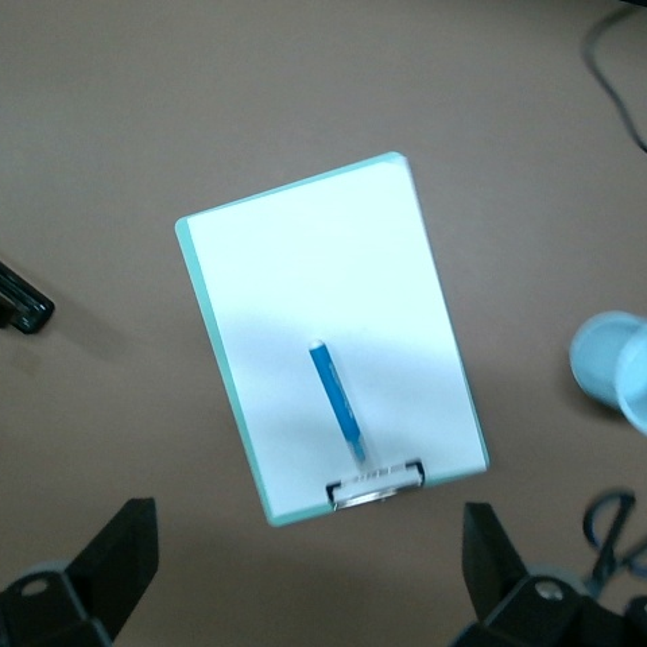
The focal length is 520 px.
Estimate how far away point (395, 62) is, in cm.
47.2
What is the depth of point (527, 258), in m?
0.480
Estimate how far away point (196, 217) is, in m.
0.490
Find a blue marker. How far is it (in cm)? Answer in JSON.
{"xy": [321, 356], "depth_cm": 48.3}
